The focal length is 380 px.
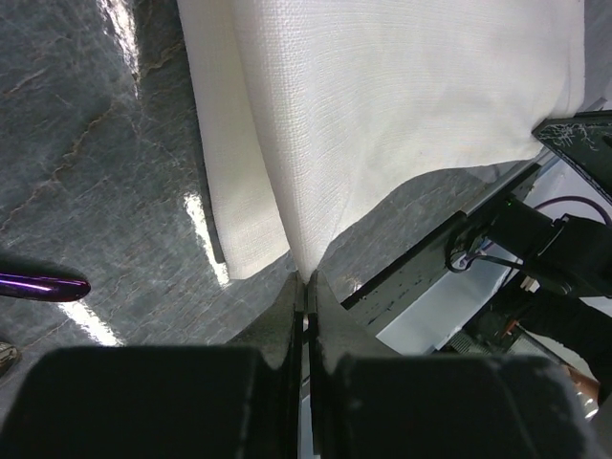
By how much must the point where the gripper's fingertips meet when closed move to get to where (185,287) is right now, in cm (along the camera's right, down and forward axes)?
(-6.3, 1.0, 4.3)

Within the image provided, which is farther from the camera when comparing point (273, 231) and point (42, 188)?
point (273, 231)

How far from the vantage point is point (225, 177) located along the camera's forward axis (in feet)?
0.539

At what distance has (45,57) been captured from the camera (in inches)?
4.01

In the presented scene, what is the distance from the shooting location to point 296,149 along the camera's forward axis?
126mm

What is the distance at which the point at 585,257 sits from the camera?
1.321 feet

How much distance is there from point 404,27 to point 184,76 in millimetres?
111

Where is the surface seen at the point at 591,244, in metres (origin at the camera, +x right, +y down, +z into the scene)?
(0.305, 0.014, 0.404)

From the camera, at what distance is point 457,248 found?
1.509 feet

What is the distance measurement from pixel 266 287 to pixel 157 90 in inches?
5.70

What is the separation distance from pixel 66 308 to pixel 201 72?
109 millimetres

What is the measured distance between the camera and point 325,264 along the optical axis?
0.915 feet

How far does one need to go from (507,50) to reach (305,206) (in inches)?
7.23

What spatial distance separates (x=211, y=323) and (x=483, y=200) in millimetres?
358

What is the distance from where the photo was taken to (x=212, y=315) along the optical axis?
221 millimetres

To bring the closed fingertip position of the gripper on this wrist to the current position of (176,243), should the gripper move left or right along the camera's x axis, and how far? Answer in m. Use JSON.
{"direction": "left", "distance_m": 0.060}

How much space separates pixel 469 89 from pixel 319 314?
20.0 cm

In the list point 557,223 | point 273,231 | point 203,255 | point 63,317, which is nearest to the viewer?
point 63,317

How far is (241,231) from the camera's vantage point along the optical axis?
0.626ft

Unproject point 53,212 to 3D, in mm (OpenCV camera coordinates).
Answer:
(-88, -6, 127)

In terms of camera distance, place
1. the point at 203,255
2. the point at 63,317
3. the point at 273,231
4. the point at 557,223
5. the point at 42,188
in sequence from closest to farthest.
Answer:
the point at 42,188
the point at 63,317
the point at 203,255
the point at 273,231
the point at 557,223

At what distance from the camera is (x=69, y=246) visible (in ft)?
0.450

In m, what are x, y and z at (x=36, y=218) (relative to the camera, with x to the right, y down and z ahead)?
(-0.092, -0.004, 0.124)

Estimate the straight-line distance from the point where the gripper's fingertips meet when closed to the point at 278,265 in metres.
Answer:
0.090

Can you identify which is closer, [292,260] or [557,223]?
[292,260]

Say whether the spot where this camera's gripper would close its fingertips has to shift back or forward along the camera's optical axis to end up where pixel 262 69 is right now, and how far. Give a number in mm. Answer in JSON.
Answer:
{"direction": "back", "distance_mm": 34}

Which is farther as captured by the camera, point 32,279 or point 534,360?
point 32,279
